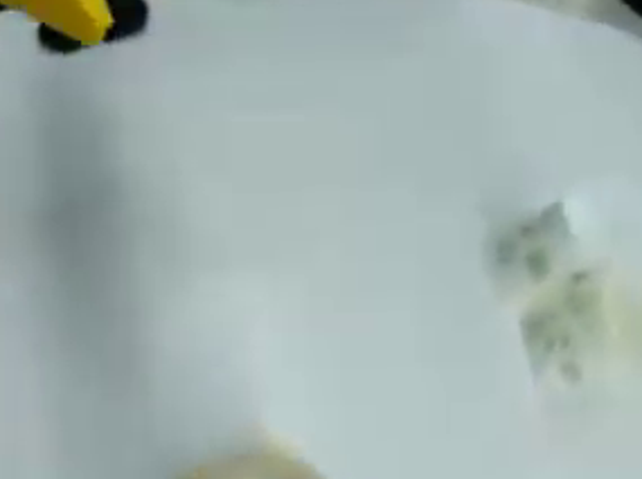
From where this photo was taken, how far away is the spot at pixel (95, 21)?
[1] 28.9 centimeters
[2] 52.2 centimeters
[3] 16.0 centimeters
[4] 8.9 centimeters
[4] 8.9 centimeters
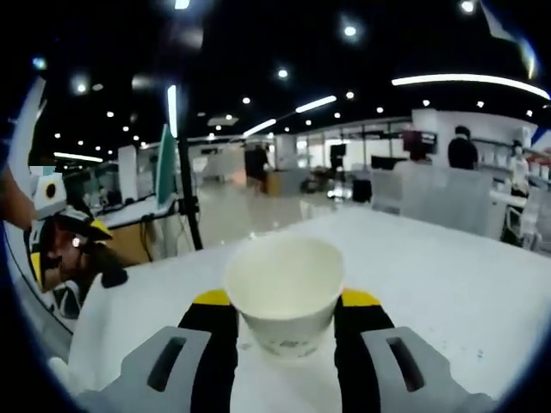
From where this photo was taken, how far away is the tripod pole seen at (185, 198)?
[1] 382.7 centimeters
[2] 58.5 centimeters
[3] 204.6 centimeters
[4] 109.4 centimeters
[2] 58.5 centimeters
